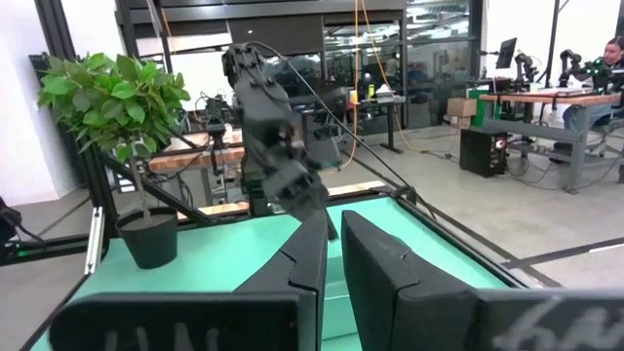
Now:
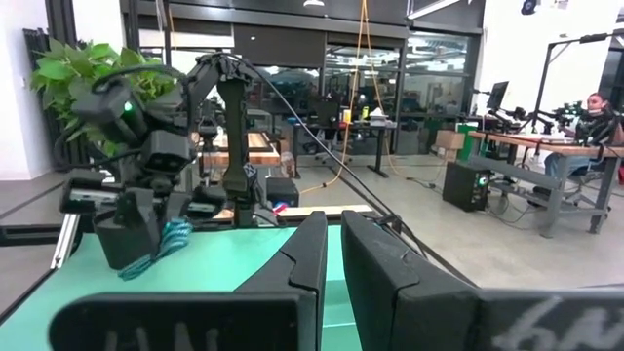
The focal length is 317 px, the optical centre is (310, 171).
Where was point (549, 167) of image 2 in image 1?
[568, 120]
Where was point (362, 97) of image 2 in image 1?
[367, 75]
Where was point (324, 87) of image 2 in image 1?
[327, 71]
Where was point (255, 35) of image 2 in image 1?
[252, 28]
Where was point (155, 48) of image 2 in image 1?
[156, 55]
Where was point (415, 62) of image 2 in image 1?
[417, 32]
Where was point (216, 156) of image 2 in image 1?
[228, 152]
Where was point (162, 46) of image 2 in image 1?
[161, 52]
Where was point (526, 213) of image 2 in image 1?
[549, 171]
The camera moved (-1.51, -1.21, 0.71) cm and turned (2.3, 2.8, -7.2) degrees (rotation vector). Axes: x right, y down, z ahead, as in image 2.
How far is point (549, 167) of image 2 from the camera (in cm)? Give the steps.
In image 1: (568, 120)
Lens distortion: small
Without the rotation = (568, 120) rotated by (-2.3, -2.8, 7.2) degrees = (546, 165)
Shift in x = 546 - 549 = -3 px, too small to triangulate
Depth ~ 278.6 cm
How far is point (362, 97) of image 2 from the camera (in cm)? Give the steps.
In image 1: (367, 75)
Lens distortion: small
Without the rotation = (367, 75) rotated by (-2.3, -2.8, 7.2) degrees = (361, 96)
Shift in x = 361 - 362 = -1 px, too small to triangulate
Depth ~ 456.0 cm
